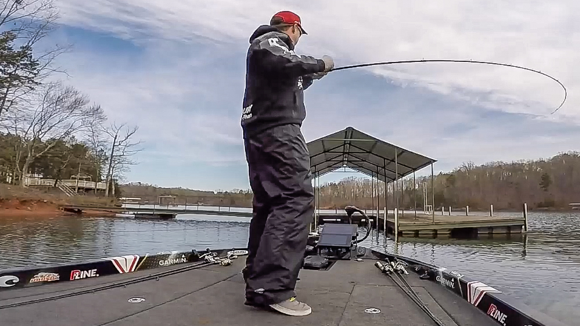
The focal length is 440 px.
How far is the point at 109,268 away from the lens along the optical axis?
11.0 ft

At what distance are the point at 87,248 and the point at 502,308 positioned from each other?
12559mm

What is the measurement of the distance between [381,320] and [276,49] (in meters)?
1.45

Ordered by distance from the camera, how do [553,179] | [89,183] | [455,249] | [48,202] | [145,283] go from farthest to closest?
[553,179], [89,183], [48,202], [455,249], [145,283]

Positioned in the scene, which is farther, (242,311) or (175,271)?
(175,271)

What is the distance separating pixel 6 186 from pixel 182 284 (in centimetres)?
3428

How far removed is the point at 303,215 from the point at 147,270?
5.90ft

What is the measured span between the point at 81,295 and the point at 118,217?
3153 centimetres

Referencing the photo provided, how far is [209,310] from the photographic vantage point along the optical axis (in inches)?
87.9

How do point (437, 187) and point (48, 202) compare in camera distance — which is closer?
point (48, 202)

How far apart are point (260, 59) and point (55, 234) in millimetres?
16414

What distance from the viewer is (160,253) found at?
389cm

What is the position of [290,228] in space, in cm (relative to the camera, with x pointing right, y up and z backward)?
(1, -35, -233)

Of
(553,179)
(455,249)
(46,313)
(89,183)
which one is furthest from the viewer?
(553,179)

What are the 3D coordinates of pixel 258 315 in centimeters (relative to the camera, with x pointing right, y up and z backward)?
(-15, -74, -214)

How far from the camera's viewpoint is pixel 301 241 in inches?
92.9

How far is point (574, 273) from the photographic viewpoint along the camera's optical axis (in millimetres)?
8388

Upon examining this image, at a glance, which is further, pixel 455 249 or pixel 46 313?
pixel 455 249

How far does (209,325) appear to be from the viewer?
195 cm

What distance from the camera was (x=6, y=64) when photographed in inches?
1127

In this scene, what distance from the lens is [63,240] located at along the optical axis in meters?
14.6

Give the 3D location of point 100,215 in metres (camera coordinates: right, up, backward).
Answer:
(-13.51, -3.77, -32.86)

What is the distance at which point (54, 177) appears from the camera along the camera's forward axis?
50911 mm
